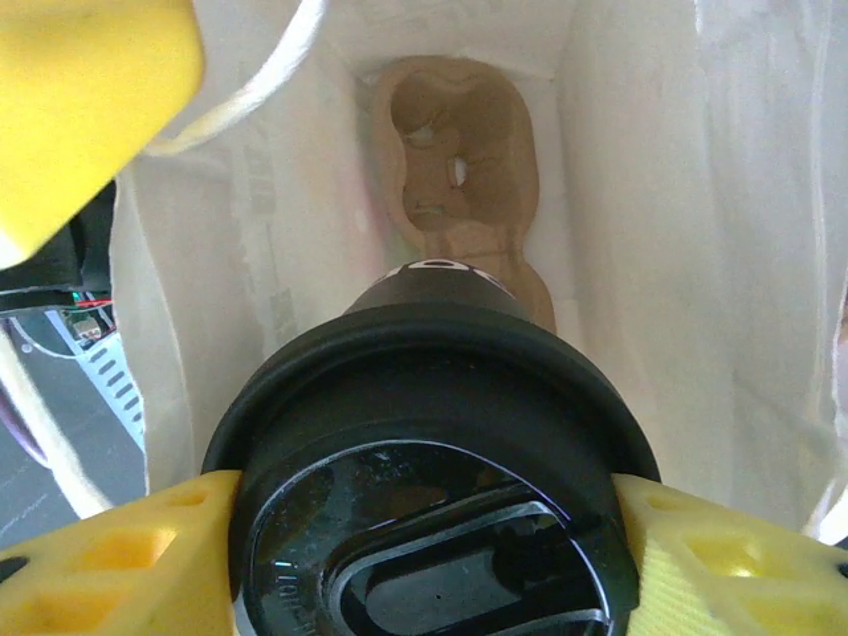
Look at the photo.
Advising a photographer using on-camera flash on two matching objects: which risks being underexposed, the pulp carrier seen at (x=456, y=159) or the black-lidded takeout coffee seen at (x=431, y=384)?
the pulp carrier
Which of the pulp carrier seen at (x=456, y=159) or the black-lidded takeout coffee seen at (x=431, y=384) has the larger y coordinate if y increases downward in the image?
the black-lidded takeout coffee
Reading the photo as a north-up map, which of the pulp carrier seen at (x=456, y=159) or the black-lidded takeout coffee seen at (x=431, y=384) would you reach first when walking in from its northern edge?
the pulp carrier
